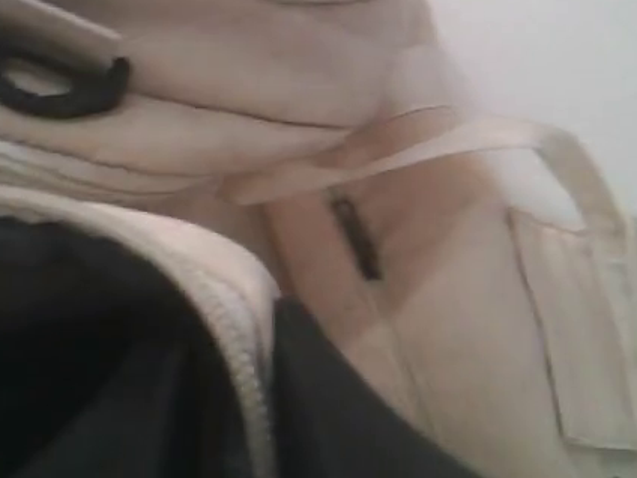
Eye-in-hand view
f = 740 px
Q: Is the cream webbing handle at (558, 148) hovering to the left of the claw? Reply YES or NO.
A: NO
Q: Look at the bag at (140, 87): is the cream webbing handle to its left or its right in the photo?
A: right
